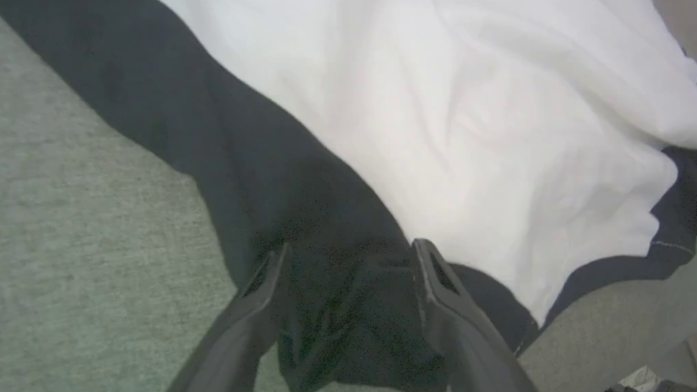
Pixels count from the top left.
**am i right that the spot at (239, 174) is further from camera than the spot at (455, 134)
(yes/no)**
No.

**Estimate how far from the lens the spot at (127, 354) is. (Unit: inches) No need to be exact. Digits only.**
4

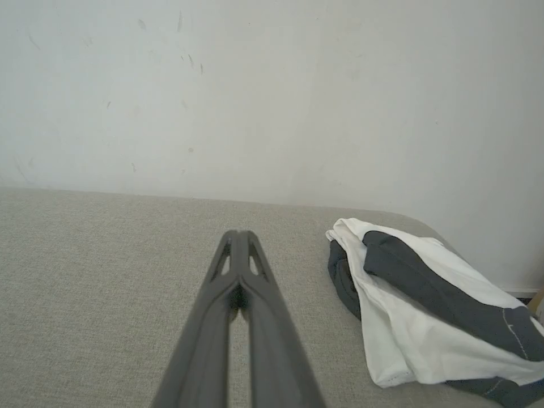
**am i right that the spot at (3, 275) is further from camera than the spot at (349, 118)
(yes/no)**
No.

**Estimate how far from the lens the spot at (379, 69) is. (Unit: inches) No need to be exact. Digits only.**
20

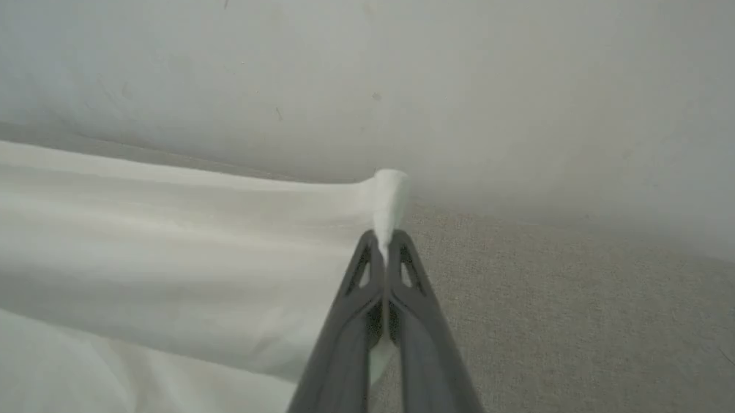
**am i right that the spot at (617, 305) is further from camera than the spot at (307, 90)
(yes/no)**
No.

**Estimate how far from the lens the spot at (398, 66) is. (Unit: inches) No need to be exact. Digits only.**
14

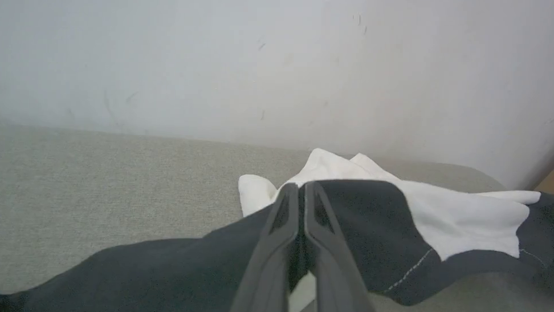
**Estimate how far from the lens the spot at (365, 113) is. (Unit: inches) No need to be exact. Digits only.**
24

